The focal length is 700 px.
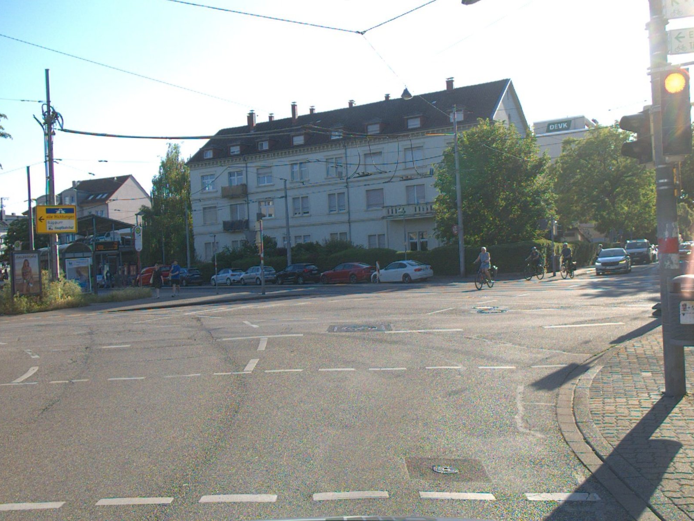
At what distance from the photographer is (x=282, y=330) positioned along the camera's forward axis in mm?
14058

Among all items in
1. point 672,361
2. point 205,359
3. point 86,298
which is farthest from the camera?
point 86,298

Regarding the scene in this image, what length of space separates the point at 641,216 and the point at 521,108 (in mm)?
18373

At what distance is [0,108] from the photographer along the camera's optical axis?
113 feet

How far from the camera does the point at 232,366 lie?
9862mm

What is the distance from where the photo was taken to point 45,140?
1262 inches

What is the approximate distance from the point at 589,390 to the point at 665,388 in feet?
2.49

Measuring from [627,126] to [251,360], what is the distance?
5.81m

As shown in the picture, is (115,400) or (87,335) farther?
(87,335)

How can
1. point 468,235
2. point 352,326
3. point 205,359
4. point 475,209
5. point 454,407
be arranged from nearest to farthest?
point 454,407
point 205,359
point 352,326
point 475,209
point 468,235

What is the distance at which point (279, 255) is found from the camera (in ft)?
230

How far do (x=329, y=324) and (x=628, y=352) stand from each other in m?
6.68

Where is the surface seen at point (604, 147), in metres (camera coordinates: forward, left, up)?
(77.51, -28.48, 11.85)

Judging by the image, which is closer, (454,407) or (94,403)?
(454,407)

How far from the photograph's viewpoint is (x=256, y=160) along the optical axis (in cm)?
7725

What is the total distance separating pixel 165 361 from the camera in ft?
34.9

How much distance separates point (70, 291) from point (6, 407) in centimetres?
2719

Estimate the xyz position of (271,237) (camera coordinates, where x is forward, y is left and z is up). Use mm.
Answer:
(76460, 8255, 2389)

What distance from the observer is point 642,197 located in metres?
75.2

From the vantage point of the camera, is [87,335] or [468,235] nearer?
[87,335]

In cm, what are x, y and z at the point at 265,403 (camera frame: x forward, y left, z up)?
(736, 86, -143)

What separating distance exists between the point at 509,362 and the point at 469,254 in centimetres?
3591

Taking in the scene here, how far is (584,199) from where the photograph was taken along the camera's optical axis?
78.5 metres
